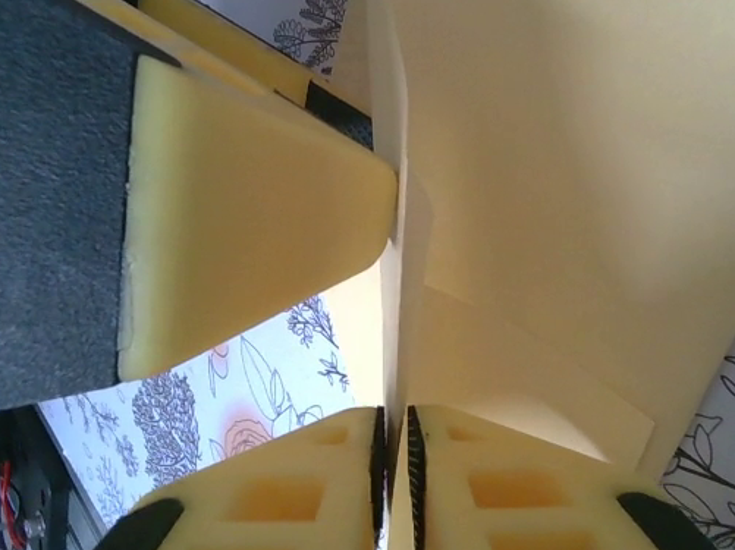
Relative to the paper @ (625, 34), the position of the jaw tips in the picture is lower.
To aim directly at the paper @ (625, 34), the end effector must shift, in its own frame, up.
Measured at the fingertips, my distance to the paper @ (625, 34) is 2.9 in.
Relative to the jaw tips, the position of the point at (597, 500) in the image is lower.
